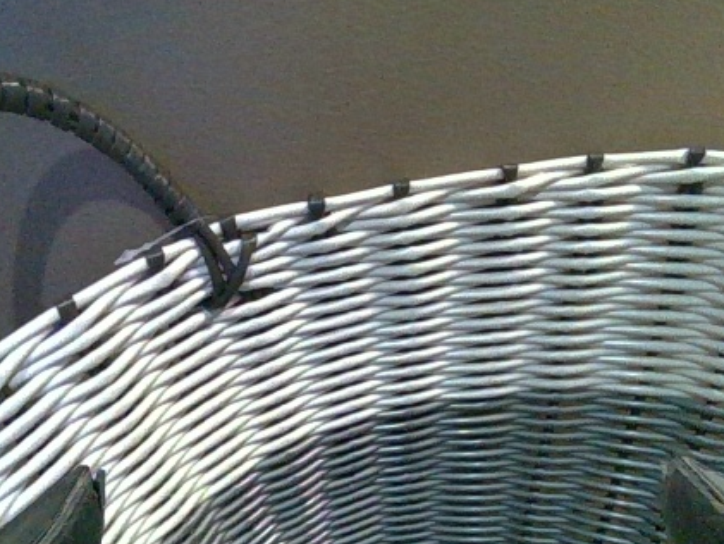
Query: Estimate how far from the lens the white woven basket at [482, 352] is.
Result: 31.9 cm
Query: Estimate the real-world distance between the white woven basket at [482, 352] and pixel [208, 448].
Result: 13.1 cm
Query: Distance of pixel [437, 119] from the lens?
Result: 27.6 cm
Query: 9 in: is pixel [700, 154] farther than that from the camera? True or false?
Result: true
